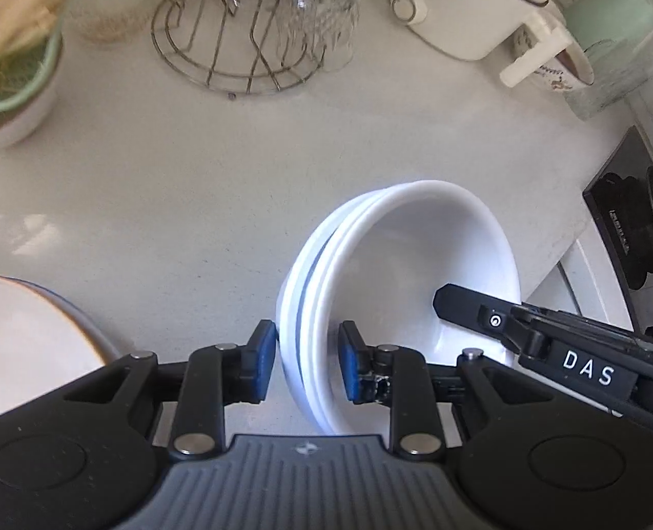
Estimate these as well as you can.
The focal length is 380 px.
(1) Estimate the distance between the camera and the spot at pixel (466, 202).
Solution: Around 6.1 inches
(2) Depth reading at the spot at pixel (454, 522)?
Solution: Around 1.7 inches
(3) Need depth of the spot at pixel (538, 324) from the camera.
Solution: Around 5.9 inches
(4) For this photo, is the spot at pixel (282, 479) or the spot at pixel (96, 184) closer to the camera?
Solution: The spot at pixel (282, 479)
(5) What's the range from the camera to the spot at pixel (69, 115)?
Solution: Around 9.3 inches
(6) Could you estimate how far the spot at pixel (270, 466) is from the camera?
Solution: Around 2.2 inches
